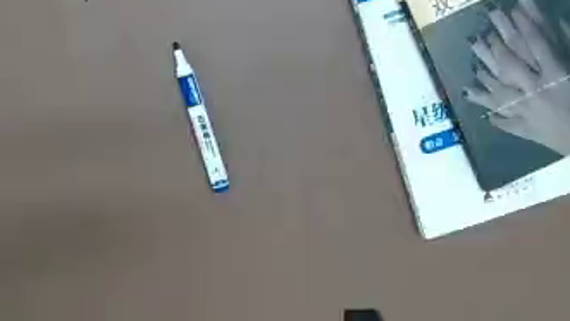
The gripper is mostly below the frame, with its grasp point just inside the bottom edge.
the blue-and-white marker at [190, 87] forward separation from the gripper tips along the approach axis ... 43 cm
